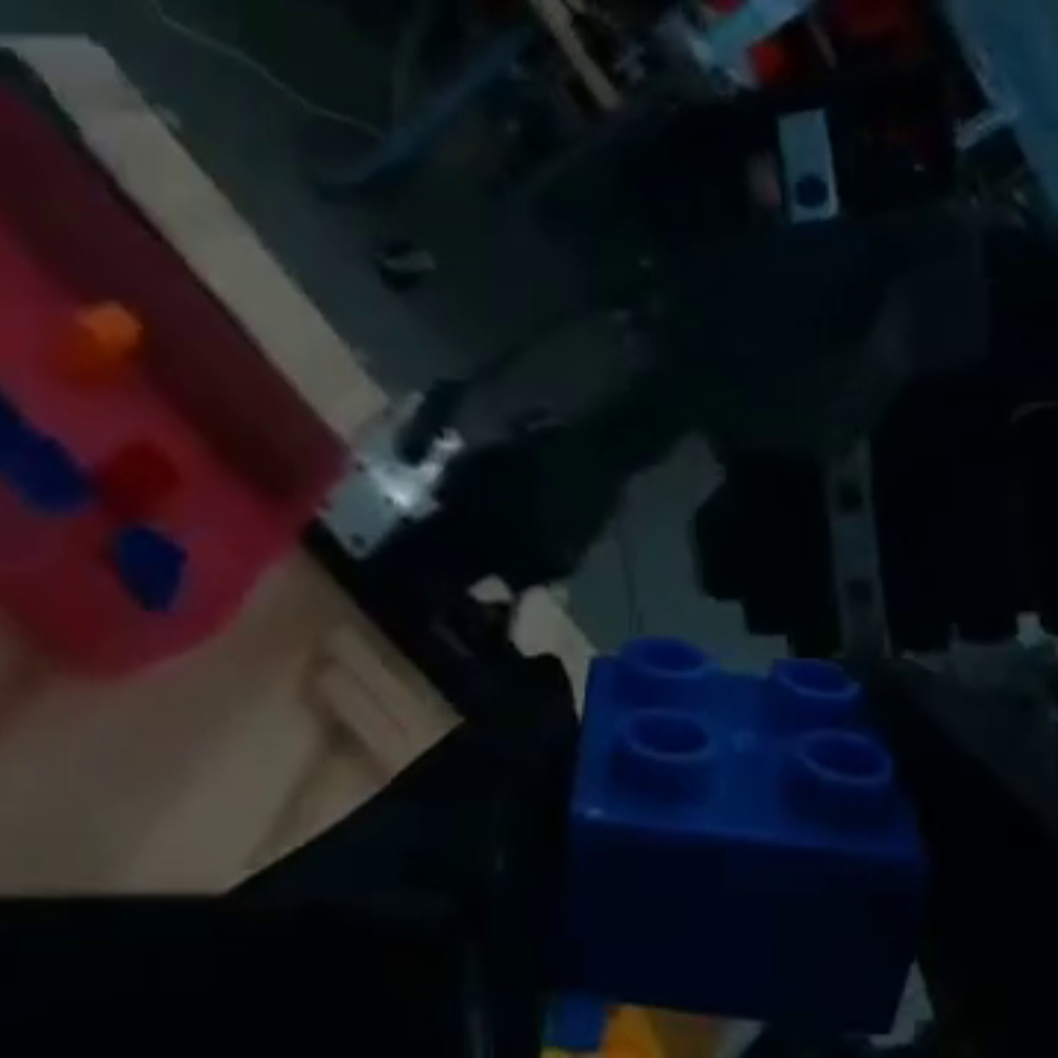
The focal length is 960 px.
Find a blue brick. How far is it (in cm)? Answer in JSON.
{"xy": [745, 856], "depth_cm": 7.9}
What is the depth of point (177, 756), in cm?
44.6
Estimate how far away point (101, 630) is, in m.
0.41
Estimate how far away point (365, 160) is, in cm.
272.0
